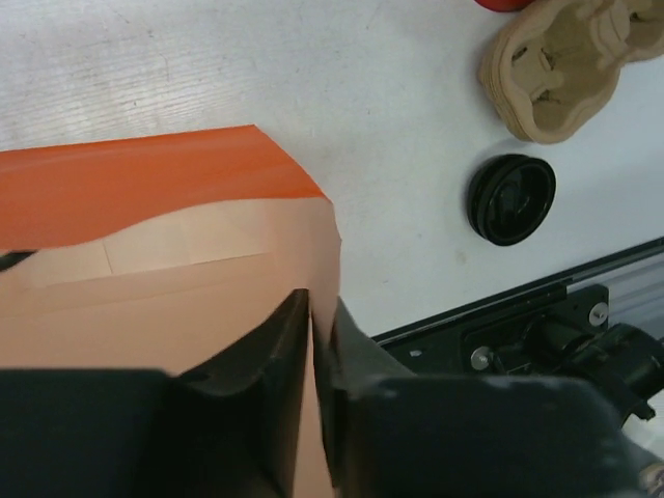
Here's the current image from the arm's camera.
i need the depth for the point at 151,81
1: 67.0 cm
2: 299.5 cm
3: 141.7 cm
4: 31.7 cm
4
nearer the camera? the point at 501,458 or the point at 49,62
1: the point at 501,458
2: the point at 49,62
1
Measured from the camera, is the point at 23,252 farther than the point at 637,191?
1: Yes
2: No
2
